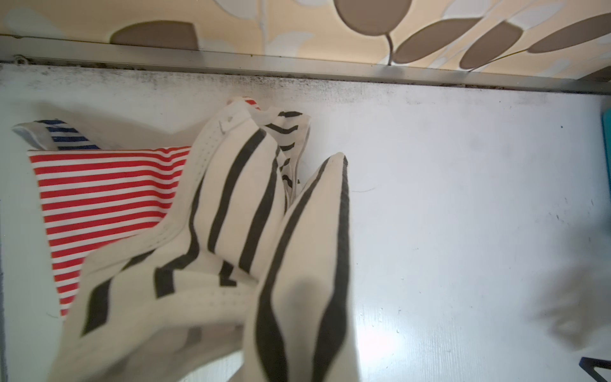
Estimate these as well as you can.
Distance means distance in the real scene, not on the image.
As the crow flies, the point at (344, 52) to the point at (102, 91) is 29.4 centimetres.
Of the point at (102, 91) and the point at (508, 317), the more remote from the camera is the point at (508, 317).
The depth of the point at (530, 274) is 36.7 centimetres.
